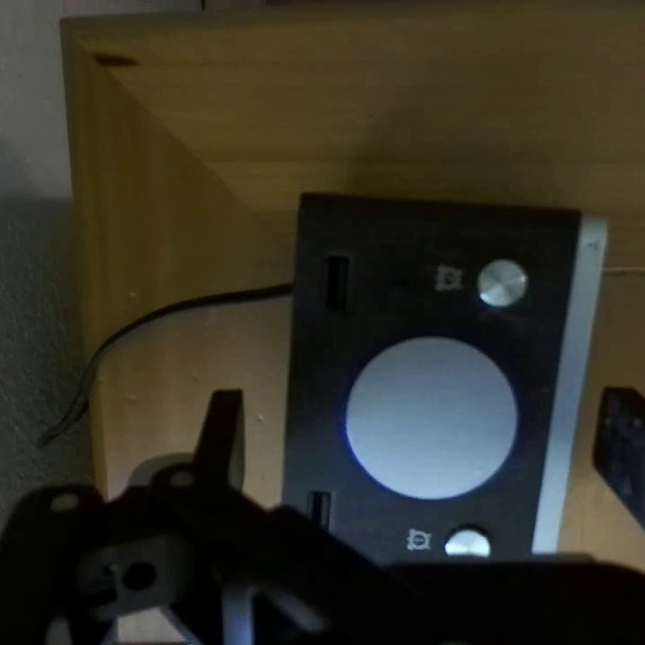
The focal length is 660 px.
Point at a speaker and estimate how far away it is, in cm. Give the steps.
Location: (448, 288)
Edges: (289, 374), (580, 393)
Size in pixels = √((580 - 289)² + (393 - 374)²) = 292 px
Real size ≈ 6.6 cm
Depth = focal length · real size / size in pixels = 660 · 6.6 / 292 = 14.9 cm
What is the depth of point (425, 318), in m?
0.148
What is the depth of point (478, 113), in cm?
20.4
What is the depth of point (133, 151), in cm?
21.7
